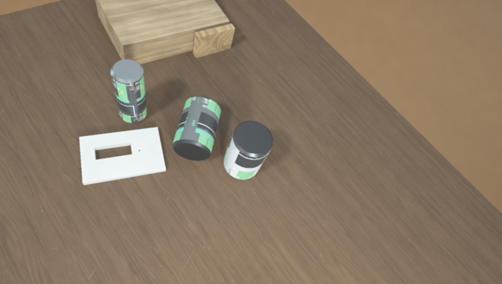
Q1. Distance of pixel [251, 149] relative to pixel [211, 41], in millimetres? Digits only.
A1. 328

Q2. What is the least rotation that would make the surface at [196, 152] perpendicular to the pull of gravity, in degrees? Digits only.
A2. 90

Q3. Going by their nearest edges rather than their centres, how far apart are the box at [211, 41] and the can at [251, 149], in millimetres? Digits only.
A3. 253

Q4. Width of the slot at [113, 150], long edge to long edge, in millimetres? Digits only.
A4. 26

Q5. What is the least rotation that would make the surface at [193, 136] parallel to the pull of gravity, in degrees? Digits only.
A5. 89

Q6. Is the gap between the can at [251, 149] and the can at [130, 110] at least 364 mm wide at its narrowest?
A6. no

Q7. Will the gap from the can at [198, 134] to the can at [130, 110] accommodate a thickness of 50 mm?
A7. yes

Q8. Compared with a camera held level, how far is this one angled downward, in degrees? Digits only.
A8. 58

